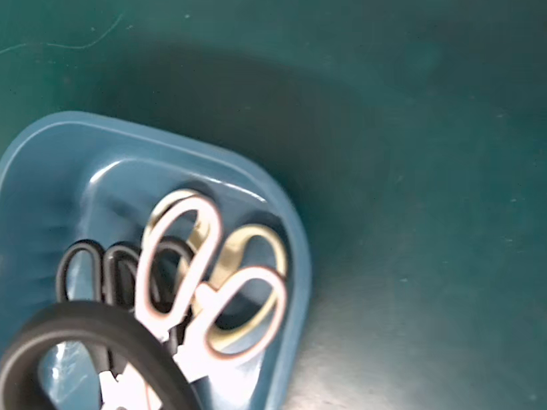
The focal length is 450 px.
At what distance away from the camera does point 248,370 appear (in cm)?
24.9

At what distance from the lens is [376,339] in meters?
0.244

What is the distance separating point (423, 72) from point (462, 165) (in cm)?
4.5

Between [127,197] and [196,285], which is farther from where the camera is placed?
[127,197]

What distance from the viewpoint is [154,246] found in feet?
0.746

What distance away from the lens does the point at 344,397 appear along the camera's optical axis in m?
0.247

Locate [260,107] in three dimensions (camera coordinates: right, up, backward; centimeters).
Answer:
(-1.0, 4.9, -25.1)

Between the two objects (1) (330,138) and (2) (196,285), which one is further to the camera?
(1) (330,138)

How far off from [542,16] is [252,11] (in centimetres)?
13.0

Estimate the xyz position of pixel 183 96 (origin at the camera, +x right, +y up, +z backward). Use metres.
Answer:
(-0.053, 0.058, -0.257)

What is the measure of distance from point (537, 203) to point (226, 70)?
160 mm

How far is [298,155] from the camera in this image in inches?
9.78

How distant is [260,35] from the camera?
25.1 cm

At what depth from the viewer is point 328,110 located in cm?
24.6

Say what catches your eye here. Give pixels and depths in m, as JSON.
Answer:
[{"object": "cream shears", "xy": [254, 243], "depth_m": 0.245}]

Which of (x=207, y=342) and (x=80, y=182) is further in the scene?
(x=80, y=182)

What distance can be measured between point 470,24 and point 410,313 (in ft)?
0.428

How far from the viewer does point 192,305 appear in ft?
0.750
